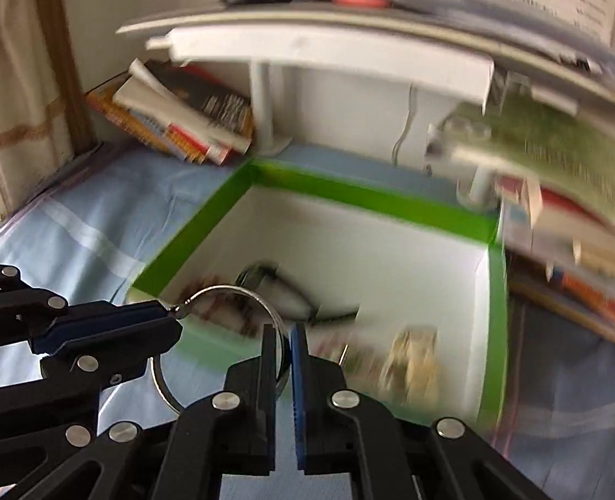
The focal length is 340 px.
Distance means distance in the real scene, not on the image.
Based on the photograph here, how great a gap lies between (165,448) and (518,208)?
1.087ft

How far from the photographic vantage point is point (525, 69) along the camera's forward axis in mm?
154

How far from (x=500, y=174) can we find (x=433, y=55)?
0.190m

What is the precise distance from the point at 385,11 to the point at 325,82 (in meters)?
0.304

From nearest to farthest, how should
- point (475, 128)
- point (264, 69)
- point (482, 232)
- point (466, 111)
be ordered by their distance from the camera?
1. point (475, 128)
2. point (466, 111)
3. point (482, 232)
4. point (264, 69)

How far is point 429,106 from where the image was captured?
450 millimetres

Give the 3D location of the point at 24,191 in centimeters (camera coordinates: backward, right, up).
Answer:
(-41.6, -47.3, 10.0)

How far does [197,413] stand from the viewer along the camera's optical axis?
73 millimetres

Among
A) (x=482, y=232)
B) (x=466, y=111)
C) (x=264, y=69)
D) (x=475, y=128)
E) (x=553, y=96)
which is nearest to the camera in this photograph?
(x=553, y=96)

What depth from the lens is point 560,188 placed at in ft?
0.622

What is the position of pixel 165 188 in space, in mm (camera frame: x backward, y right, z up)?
(-445, -200, 87)

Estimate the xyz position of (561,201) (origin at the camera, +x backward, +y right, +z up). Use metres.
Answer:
(-0.217, 0.208, 0.039)

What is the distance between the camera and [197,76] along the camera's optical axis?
51.3 cm

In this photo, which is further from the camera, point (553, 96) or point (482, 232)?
point (482, 232)

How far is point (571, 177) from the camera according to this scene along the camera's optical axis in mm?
194

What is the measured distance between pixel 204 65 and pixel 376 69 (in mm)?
474

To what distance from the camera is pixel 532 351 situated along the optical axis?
264 mm

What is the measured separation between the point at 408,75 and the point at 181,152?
39.7 cm

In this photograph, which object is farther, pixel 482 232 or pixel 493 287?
pixel 482 232

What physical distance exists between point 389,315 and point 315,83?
0.385 m

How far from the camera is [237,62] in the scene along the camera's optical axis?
51.4 cm

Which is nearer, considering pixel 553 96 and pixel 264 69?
pixel 553 96

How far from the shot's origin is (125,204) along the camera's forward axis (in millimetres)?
416
